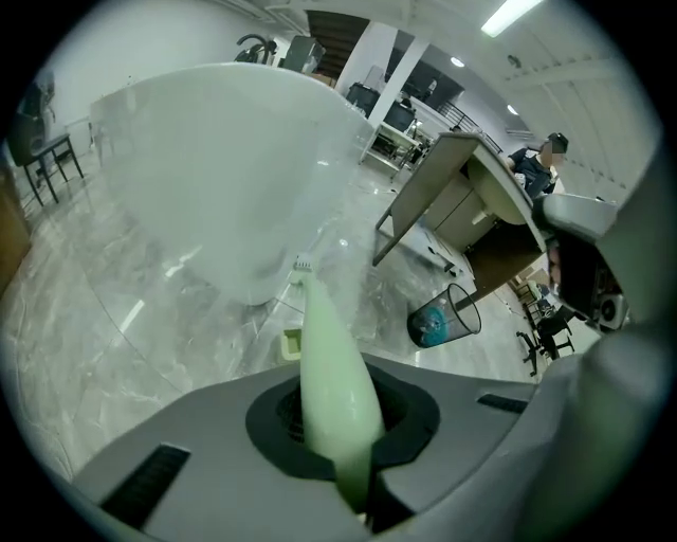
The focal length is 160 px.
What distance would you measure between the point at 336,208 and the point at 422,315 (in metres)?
0.890

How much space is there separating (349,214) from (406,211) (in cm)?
47.9

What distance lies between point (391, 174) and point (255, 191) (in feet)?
11.285

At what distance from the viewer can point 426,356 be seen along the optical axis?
26.17 inches

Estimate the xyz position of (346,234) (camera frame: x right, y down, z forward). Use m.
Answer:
(0.045, -0.230, 0.953)

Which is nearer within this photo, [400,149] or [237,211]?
[237,211]

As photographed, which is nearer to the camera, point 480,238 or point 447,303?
point 447,303

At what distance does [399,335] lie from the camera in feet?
2.215

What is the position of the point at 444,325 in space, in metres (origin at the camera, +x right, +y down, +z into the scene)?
(0.431, 0.217, 0.567)

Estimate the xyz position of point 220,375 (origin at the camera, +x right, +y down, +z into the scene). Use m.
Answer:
(-0.330, 0.288, 0.340)

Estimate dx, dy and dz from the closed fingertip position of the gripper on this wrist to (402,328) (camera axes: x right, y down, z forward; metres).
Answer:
(0.292, 0.213, 0.595)

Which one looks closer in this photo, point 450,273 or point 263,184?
point 263,184

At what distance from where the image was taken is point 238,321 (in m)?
0.449

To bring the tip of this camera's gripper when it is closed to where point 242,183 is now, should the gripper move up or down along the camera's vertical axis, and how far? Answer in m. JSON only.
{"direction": "up", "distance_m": 0.182}

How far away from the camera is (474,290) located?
4.589ft

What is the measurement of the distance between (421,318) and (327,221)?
29.31 inches

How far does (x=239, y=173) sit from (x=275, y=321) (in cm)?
44.7

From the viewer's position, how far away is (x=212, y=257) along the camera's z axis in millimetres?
354

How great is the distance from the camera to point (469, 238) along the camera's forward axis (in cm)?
103.7

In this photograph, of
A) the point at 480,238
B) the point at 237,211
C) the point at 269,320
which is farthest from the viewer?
the point at 480,238

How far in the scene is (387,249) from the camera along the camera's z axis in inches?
30.80

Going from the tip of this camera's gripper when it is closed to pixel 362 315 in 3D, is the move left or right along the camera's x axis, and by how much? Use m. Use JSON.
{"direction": "right", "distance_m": 0.090}

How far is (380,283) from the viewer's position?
82.0cm

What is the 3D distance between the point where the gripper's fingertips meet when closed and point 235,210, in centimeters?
26.7

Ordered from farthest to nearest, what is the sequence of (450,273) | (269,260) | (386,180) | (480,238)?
(386,180) > (450,273) > (480,238) > (269,260)

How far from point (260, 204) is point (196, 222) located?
0.203m

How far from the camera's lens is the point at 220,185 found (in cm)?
20.1
